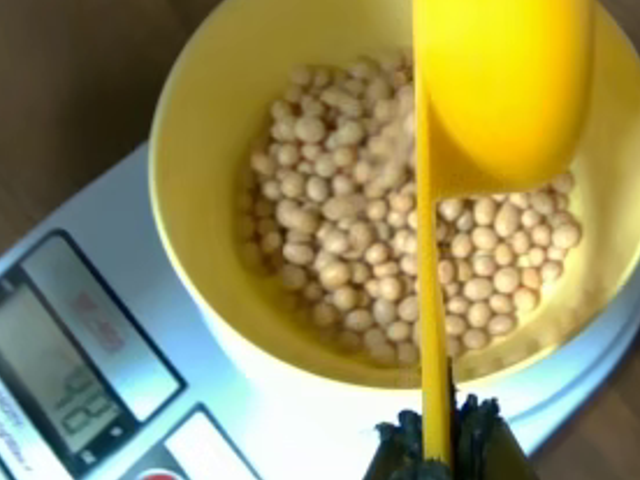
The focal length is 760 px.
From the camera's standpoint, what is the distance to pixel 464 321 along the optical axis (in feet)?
0.638

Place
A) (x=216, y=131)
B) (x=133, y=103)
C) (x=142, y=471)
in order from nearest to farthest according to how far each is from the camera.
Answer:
(x=216, y=131), (x=142, y=471), (x=133, y=103)

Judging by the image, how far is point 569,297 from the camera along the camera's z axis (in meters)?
0.184

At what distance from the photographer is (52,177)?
27.8cm

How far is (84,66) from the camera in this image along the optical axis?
29.2 cm

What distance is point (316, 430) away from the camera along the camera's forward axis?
21.3cm

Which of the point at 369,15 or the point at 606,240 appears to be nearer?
the point at 606,240

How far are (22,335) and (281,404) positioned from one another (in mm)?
83

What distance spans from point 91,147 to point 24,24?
6.2 cm

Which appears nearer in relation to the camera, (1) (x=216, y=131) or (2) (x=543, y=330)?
(2) (x=543, y=330)

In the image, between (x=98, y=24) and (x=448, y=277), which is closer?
(x=448, y=277)

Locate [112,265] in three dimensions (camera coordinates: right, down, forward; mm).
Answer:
(-61, 7, 238)

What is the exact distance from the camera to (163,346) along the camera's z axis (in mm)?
228

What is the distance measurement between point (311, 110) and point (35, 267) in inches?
3.93

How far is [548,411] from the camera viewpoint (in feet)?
0.678

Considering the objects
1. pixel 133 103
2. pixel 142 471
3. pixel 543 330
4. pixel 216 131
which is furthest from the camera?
pixel 133 103

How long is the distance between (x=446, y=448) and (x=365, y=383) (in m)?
0.076

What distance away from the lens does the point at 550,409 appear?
8.12 inches

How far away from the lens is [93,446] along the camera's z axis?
226 millimetres

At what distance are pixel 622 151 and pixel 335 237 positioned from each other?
0.255ft

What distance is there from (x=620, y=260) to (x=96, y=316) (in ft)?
0.500

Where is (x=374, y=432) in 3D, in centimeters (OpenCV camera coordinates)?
(1.6, 5.2, 20.7)

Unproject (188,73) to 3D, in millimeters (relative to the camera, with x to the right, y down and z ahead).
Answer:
(-31, -40, 187)
